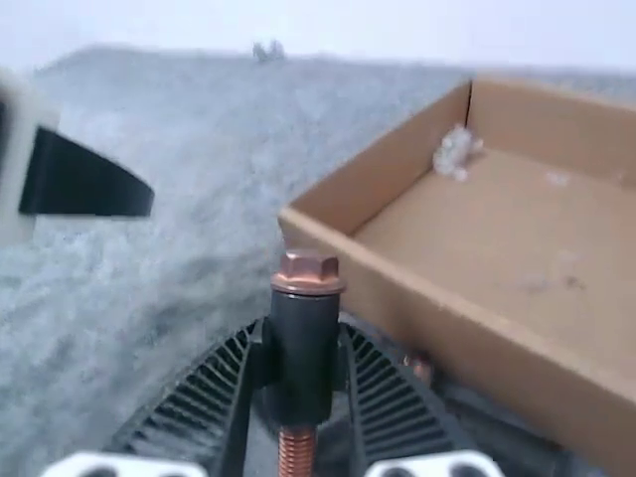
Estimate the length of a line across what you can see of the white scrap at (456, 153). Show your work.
True size ~ 3.0 cm
Edges: (445, 175), (469, 130)
Size in the image = sqrt((469 - 445)**2 + (175 - 130)**2) = 51 px
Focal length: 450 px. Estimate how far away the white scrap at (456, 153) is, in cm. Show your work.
Depth = focal length * true size / size in the image = 450 * 3.0 / 51 = 26.5 cm
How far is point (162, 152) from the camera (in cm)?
34.7
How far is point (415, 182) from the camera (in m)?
0.250
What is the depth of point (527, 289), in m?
0.183
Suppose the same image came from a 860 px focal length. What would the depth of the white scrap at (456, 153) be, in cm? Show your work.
Depth = focal length * true size / size in the image = 860 * 3.0 / 51 = 50.6 cm
